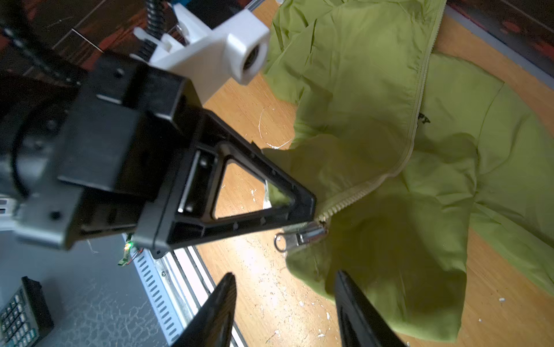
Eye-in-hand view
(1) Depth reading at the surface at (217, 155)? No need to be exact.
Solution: 10 centimeters
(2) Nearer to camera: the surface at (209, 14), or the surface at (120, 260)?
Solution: The surface at (209, 14)
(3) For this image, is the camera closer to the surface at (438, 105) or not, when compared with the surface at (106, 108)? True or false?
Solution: False
